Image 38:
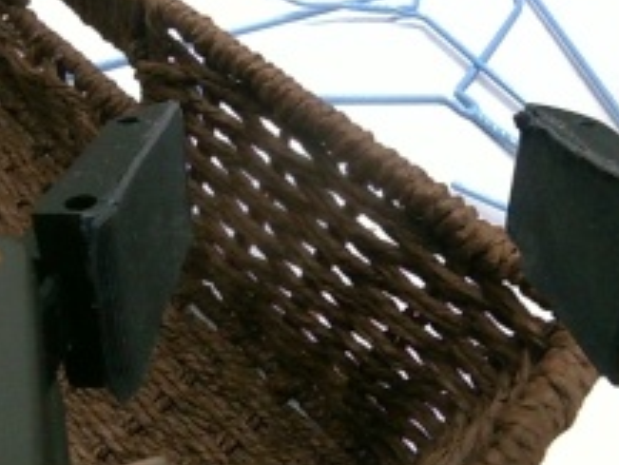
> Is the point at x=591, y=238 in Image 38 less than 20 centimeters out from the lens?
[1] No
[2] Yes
2
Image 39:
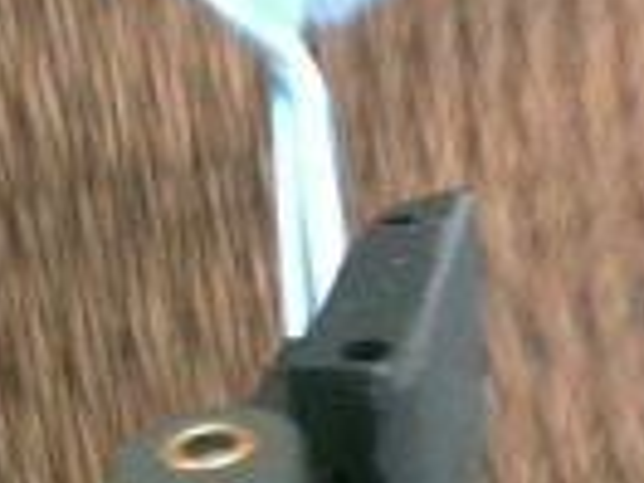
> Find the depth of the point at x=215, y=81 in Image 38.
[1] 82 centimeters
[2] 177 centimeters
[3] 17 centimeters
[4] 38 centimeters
3
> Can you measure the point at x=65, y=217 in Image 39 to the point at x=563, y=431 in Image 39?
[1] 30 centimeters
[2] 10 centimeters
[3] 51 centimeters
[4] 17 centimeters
2
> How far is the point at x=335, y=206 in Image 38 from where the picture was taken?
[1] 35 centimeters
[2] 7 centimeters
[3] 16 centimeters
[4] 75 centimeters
3
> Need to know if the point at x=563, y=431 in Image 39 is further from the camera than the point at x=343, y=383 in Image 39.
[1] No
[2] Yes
2
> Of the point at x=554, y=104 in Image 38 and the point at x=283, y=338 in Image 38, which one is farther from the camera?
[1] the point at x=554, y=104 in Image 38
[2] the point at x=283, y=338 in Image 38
1
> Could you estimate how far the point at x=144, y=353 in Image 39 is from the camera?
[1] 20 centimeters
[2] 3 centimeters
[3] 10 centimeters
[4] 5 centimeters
1
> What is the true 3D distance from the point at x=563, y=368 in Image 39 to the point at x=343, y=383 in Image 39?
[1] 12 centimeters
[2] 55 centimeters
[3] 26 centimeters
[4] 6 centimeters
1
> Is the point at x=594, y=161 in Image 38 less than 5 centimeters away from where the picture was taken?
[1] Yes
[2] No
2
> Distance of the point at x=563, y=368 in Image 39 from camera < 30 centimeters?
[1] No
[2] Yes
2
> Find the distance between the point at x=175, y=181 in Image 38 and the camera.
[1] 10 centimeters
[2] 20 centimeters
1
